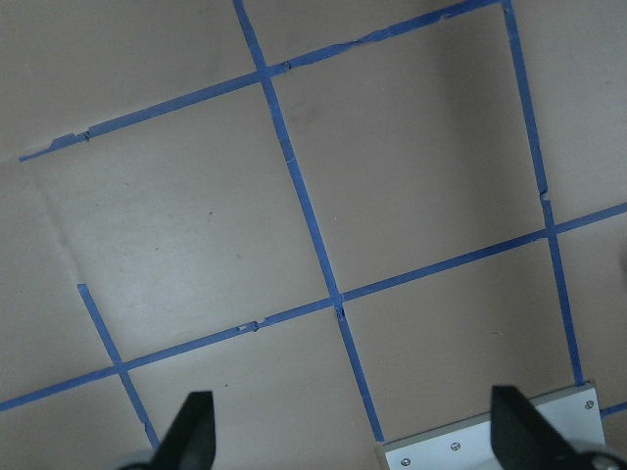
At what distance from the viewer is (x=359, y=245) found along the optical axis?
0.475 meters

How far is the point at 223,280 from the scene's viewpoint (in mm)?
477

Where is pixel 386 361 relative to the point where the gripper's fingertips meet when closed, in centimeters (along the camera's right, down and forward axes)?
(6.8, 8.3, 34.9)

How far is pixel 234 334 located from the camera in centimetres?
49.0

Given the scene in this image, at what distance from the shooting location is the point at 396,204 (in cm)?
46.7

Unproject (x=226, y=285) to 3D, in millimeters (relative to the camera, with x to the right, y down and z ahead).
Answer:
(-92, 52, 478)

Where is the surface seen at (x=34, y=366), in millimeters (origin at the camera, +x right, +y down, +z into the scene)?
(-303, 141, 490)

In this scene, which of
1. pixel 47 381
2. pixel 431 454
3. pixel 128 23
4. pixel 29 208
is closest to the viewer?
pixel 128 23

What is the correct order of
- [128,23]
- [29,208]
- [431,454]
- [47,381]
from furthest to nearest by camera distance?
1. [431,454]
2. [47,381]
3. [29,208]
4. [128,23]

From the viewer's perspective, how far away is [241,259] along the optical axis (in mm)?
473

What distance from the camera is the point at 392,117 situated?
0.445 metres

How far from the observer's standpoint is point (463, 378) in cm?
52.0

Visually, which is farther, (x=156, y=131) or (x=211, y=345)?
(x=211, y=345)

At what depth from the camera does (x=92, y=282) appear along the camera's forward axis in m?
0.470

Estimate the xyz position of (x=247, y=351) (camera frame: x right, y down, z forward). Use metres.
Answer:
(-0.074, 0.125, 0.497)

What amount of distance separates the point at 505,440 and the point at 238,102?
37.8 centimetres

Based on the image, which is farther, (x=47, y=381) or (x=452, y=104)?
(x=47, y=381)

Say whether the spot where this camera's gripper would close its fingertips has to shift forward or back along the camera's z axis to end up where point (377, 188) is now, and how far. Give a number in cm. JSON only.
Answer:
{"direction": "forward", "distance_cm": 30.2}

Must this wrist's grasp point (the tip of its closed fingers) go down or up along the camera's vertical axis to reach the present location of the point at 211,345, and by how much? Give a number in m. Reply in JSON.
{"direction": "down", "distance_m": 0.060}

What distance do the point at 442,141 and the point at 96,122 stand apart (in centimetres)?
33.6

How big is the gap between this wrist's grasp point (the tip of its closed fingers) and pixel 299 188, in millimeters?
317

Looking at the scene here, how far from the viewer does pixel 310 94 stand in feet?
1.431

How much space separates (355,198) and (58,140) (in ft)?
0.963

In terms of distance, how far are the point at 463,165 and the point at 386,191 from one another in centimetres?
8.2

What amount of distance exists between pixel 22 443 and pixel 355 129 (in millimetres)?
505

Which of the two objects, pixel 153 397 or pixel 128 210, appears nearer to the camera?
pixel 128 210

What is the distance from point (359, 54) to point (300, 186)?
0.137 m
